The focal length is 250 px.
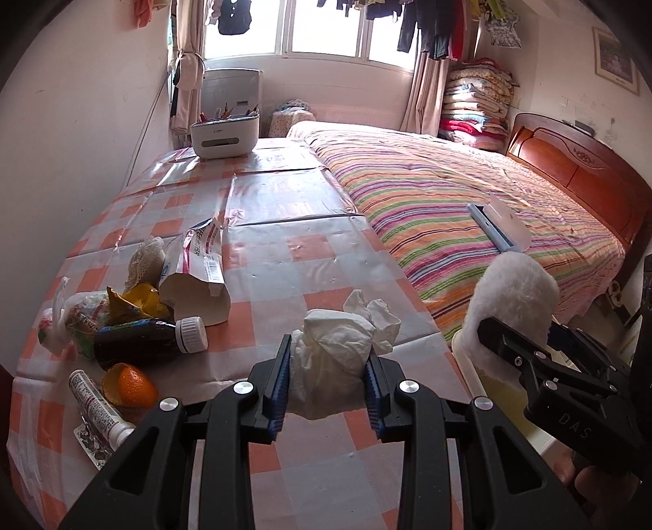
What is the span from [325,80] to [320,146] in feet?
6.254

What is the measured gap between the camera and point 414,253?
363 mm

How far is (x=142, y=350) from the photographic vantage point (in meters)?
0.164

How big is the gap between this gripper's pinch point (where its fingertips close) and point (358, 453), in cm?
10.1

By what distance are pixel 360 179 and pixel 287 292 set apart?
0.413 m

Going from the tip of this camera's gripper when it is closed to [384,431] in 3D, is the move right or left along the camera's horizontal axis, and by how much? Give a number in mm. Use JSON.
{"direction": "right", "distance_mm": 18}

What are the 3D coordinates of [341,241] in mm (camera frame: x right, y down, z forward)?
(22, -49, 349)

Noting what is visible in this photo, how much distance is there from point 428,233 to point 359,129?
3.298 feet

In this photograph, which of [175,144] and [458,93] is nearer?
[175,144]

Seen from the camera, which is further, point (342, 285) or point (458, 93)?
point (458, 93)

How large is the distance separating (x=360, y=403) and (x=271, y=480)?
0.108m

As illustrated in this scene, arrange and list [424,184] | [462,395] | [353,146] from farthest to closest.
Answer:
[353,146] > [424,184] > [462,395]

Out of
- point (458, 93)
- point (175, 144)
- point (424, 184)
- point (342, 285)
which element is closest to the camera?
point (342, 285)

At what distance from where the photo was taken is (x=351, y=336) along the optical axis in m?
0.106

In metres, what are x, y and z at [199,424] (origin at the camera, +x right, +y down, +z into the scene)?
(-0.039, 0.046, 0.061)

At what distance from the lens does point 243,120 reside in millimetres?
567

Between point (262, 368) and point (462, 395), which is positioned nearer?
point (262, 368)

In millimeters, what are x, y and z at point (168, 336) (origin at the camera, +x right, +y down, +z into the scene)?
(-130, 50, 174)

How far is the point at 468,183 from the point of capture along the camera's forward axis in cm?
64.2

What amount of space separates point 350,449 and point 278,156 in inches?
27.62

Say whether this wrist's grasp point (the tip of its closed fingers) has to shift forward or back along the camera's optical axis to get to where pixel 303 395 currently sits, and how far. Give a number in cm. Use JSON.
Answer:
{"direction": "back", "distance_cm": 3.4}

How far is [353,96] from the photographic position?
7.016 ft

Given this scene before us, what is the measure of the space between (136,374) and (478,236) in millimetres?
520

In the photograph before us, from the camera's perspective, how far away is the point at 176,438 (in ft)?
0.164

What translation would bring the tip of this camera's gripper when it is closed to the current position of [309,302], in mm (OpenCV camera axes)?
(-16, -8, 130)

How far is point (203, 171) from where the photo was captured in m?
0.553

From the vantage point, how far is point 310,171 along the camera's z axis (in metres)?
0.565
